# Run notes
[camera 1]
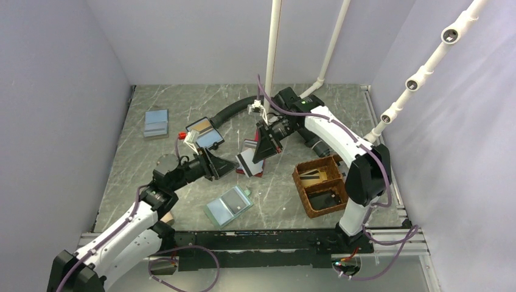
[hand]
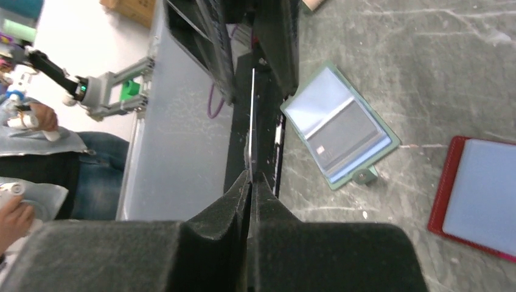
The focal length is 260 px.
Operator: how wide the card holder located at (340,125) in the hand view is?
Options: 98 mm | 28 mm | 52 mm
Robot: 98 mm
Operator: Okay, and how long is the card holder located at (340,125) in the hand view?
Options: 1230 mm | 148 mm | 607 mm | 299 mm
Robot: 148 mm
